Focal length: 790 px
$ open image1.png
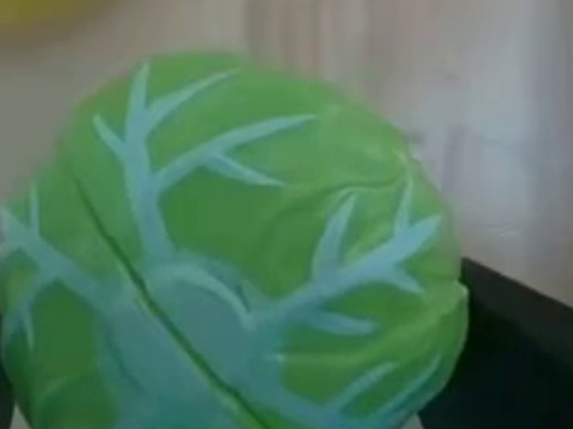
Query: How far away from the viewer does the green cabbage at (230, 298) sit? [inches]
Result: 3.0 inches
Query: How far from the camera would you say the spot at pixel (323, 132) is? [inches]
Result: 3.2 inches
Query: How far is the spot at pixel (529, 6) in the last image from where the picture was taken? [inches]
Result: 5.1 inches
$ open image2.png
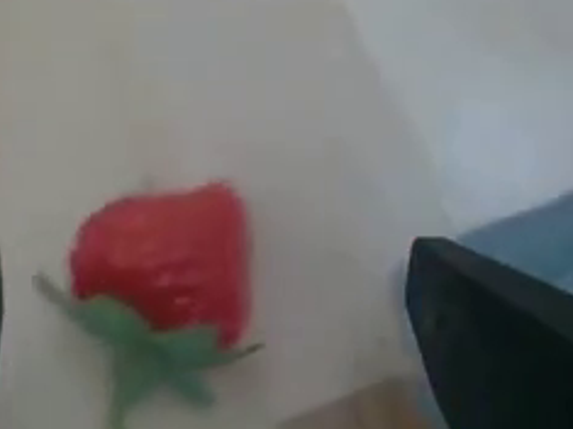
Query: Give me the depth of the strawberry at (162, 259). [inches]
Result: 5.1 inches
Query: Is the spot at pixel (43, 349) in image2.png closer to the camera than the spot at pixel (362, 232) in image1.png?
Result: No
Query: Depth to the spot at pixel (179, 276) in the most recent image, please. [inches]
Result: 5.1 inches
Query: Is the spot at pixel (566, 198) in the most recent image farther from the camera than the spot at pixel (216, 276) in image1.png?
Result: Yes
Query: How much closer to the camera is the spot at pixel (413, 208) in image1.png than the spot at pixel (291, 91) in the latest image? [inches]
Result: 3.2 inches
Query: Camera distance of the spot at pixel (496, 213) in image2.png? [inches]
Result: 6.1 inches
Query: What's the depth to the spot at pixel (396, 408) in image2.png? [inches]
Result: 5.8 inches
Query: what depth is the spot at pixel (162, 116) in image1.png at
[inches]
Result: 3.2 inches
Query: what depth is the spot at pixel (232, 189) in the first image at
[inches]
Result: 3.0 inches
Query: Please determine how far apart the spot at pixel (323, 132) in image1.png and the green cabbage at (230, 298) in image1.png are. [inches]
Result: 0.7 inches
